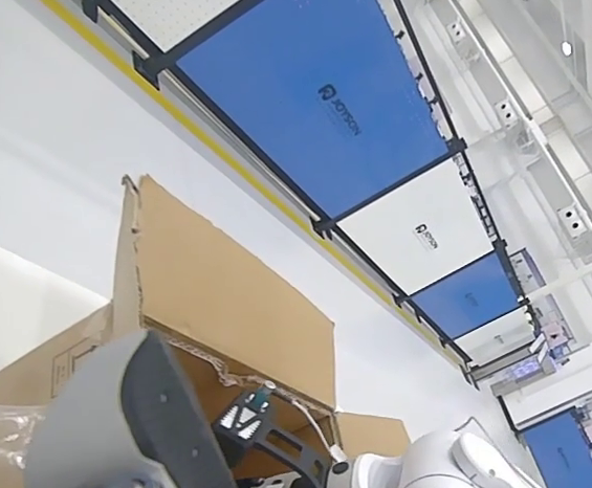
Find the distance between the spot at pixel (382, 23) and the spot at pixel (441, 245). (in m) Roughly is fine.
~1.94m
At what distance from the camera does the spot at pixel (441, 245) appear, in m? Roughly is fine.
About 4.04m.
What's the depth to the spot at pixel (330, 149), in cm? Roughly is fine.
Looks like 311cm.
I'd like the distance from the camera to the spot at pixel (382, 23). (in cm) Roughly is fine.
Close to 260cm.
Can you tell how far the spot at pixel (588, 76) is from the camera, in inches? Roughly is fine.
About 339in from the camera.
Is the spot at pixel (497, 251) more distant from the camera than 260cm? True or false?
true
